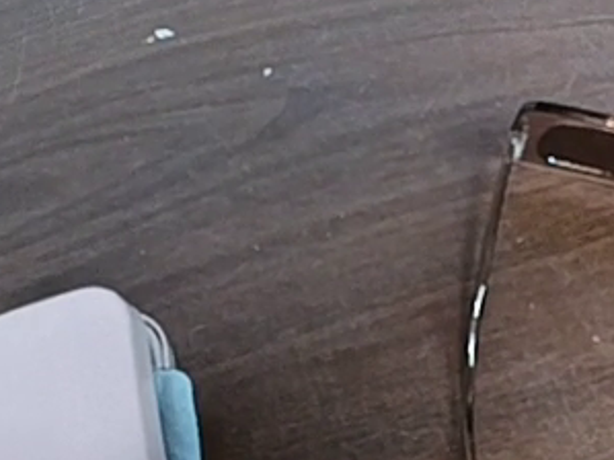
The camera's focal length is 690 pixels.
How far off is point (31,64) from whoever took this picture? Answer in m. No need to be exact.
0.30 meters

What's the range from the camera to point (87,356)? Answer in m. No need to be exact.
0.19 meters

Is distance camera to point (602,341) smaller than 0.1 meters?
no

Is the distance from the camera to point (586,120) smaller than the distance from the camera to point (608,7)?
yes

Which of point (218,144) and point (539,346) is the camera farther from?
point (218,144)

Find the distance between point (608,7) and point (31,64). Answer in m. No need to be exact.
0.26 meters

